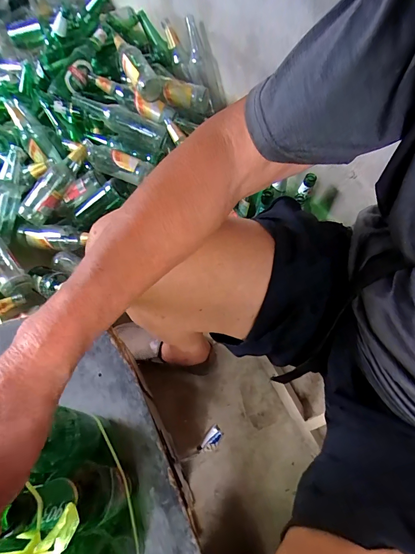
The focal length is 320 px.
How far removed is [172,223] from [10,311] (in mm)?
665

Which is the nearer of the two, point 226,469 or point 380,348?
point 380,348

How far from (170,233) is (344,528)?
0.310 m

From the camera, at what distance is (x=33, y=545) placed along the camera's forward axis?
235mm

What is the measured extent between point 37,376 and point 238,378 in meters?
0.638

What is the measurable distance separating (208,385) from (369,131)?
0.657 meters

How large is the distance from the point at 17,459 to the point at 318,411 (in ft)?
2.343

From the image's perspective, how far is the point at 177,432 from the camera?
0.718 meters

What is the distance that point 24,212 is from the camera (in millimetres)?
850

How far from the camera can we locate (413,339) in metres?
0.309

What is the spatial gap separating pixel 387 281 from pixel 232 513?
57.7cm

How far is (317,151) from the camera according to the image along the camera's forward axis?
286mm

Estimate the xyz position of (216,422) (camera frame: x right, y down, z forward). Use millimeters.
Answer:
(20, 330, 719)

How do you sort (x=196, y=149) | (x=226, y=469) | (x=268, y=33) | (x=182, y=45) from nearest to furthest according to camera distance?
(x=196, y=149), (x=226, y=469), (x=268, y=33), (x=182, y=45)

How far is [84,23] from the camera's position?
95.7cm

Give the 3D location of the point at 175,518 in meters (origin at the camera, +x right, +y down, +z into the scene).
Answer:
(-0.045, 0.347, 0.452)

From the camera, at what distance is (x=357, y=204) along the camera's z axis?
29.13 inches

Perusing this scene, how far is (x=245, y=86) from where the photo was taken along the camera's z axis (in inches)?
35.94

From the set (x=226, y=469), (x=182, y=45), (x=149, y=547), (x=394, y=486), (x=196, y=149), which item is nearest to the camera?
(x=196, y=149)

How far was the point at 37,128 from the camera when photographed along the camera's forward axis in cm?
92.5

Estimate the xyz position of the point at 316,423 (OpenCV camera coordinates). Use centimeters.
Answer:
(24.0, 32.3, 69.7)

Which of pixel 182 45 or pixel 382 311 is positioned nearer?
pixel 382 311

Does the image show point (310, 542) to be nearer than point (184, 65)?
Yes
